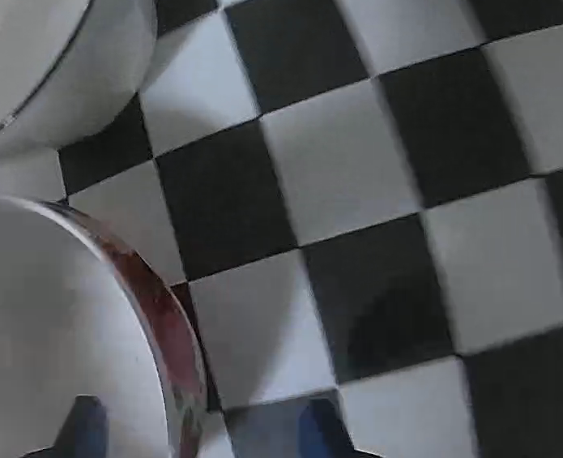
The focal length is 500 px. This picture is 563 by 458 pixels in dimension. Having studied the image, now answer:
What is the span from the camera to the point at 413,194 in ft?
0.53

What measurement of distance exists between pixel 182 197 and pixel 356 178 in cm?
6.2

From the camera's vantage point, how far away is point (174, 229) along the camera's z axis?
178 millimetres

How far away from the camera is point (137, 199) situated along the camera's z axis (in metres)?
0.18

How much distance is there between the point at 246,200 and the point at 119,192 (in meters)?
0.05

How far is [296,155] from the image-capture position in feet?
0.56

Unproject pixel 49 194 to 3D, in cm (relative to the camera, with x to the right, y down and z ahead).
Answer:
(-9.4, -1.5, 18.9)

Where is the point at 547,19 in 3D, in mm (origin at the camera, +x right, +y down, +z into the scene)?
(99, -77, 153)

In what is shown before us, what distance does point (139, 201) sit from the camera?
18.1 centimetres

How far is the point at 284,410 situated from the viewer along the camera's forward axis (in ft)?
0.55

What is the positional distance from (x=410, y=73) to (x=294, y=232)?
0.224ft

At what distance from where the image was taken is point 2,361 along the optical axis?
0.18m

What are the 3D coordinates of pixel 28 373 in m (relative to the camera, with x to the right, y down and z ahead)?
(-0.104, 0.059, 0.184)

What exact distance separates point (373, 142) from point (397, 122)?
0.01 m

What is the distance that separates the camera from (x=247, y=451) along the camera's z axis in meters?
0.17

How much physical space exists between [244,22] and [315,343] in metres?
0.12

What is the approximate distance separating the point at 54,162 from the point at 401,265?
13.9cm

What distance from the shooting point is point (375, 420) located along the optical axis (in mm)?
158
